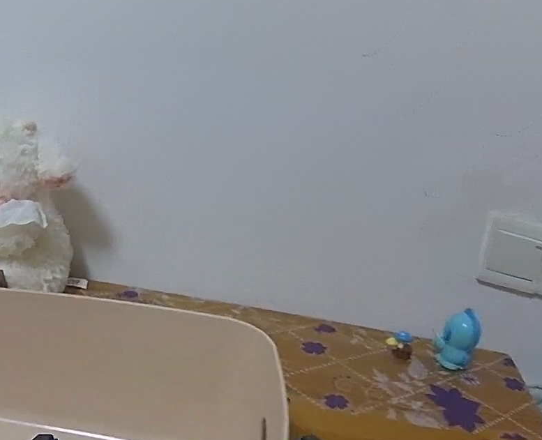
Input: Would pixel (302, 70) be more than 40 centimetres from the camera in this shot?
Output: yes
